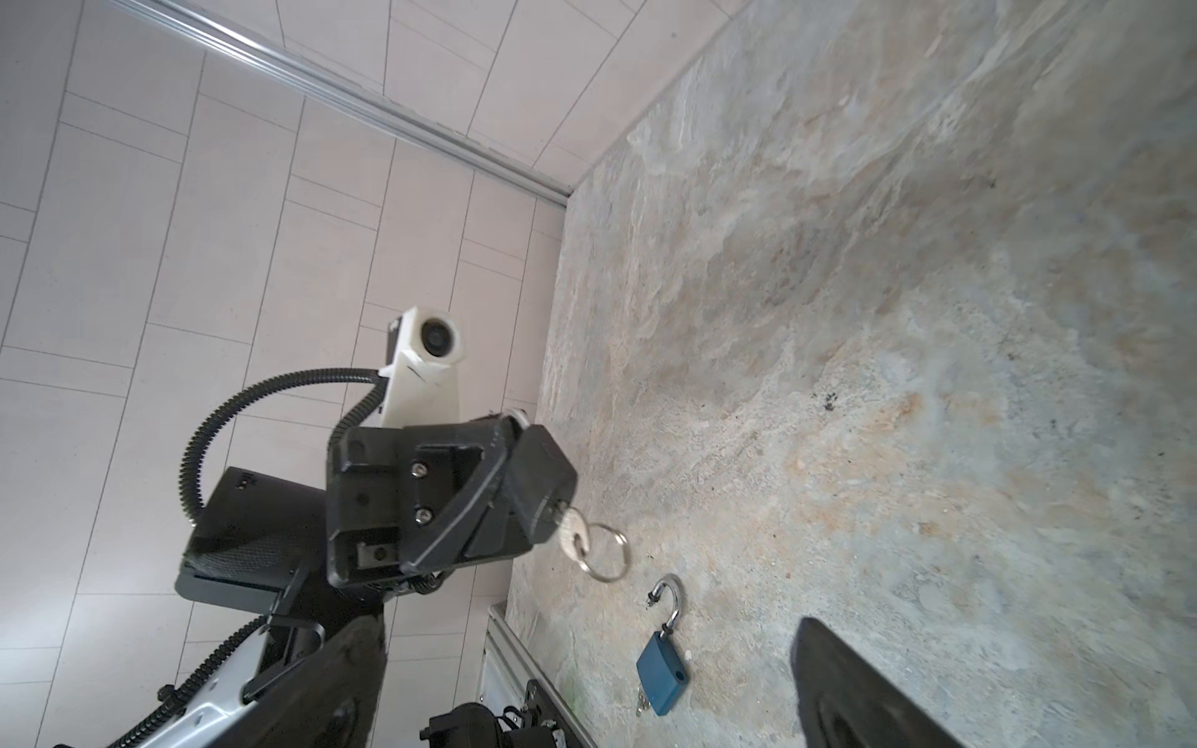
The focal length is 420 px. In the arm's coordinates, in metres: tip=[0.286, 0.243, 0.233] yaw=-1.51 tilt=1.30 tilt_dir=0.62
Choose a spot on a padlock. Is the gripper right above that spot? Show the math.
Padlock: pixel (658, 666)
Spot straight below the gripper: (1006, 638)
Gap right in the image ≈ -0.228 m
Gap up in the image ≈ -0.017 m
Image right, in the arm's axes = (cos(yaw), sin(yaw)) = (cos(-1.51), sin(-1.51)) = (0.061, -0.998)
Image up, in the arm's axes = (-sin(yaw), cos(yaw)) = (0.998, 0.061)
Move = gap right * image right + gap up * image up = -0.228 * (0.061, -0.998) + (-0.017) * (0.998, 0.061) = (-0.031, 0.227) m
Goal = tip + move = (0.286, 0.243) + (-0.031, 0.227) = (0.255, 0.470) m
Length of the move = sqrt((-0.031)^2 + 0.227^2) = 0.229 m
Lined up (within 0.02 m)? 0.229 >= 0.02, so no
